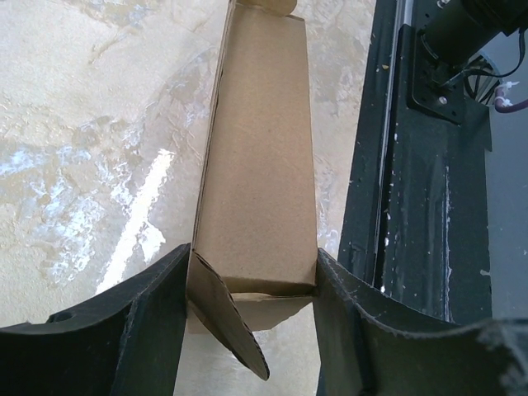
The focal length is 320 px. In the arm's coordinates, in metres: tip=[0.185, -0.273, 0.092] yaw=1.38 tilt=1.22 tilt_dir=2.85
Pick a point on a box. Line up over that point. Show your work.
Box: at (253, 256)
Spot straight below the gripper: (251, 253)
Offset right in the picture ≈ -0.005 m
Offset up in the picture ≈ -0.006 m
Picture right, in the arm's axes = (cos(yaw), sin(yaw)) = (cos(1.38), sin(1.38)) = (0.190, 0.982)
Picture up, in the arm's axes = (-sin(yaw), cos(yaw)) = (-0.982, 0.190)
Move = offset right · picture right + offset up · picture up = -0.005 · (0.190, 0.982) + (-0.006) · (-0.982, 0.190) = (0.005, -0.006) m
Goal = tip + move = (0.185, -0.273) + (0.005, -0.006) = (0.190, -0.279) m
Length of the move = √(0.005² + (-0.006)²) = 0.008 m
Lined up to begin with (within 0.02 m)? 0.008 < 0.02, so yes
